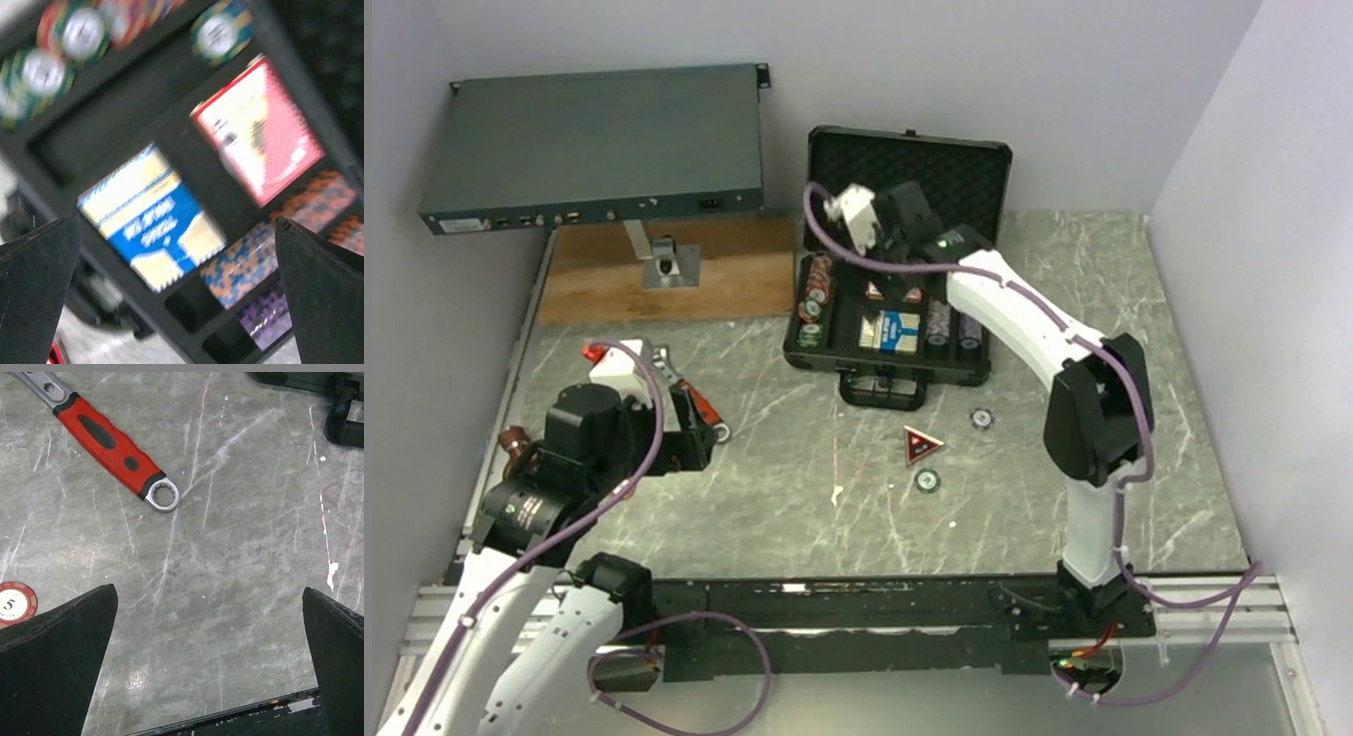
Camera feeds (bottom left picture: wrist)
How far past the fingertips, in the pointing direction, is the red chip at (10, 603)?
6.1 cm

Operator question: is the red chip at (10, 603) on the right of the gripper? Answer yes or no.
no

